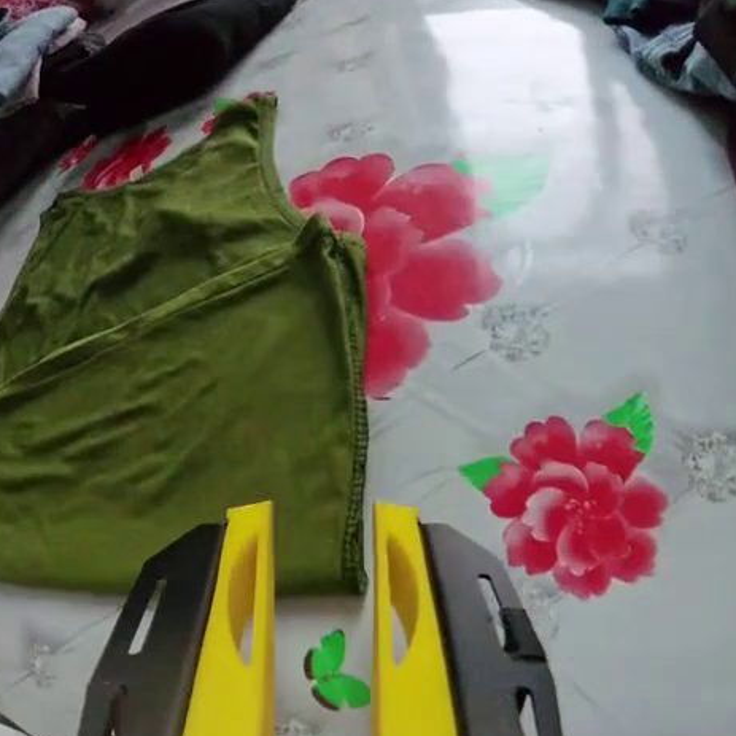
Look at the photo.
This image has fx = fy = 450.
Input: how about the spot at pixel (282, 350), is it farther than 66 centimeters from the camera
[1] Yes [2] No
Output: [2]
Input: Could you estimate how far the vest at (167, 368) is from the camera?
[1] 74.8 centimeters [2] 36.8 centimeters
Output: [2]
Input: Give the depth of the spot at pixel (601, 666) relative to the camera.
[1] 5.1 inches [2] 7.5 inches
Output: [2]
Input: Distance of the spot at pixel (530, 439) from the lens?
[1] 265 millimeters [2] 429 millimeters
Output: [1]
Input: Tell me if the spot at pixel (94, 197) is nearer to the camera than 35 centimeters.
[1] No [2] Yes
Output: [1]
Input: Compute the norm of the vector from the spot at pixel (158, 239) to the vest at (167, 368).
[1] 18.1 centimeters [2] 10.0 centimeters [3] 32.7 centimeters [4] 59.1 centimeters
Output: [1]
